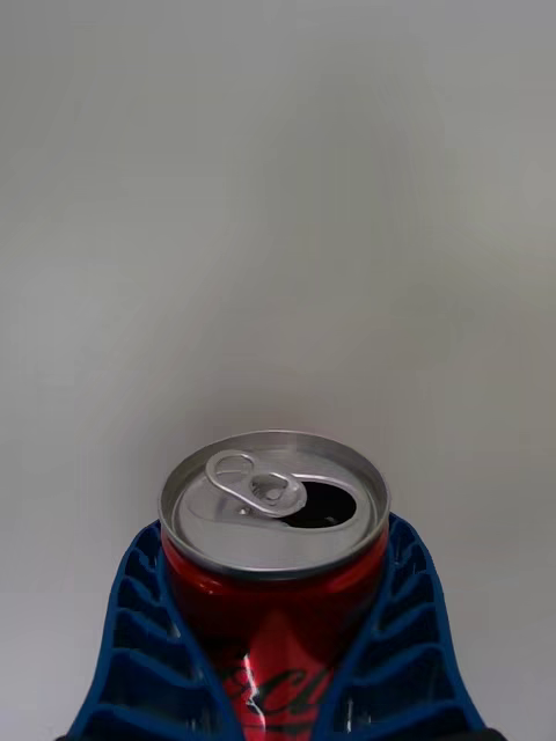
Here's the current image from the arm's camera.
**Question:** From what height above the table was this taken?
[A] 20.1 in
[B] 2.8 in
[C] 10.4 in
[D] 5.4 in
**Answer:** D

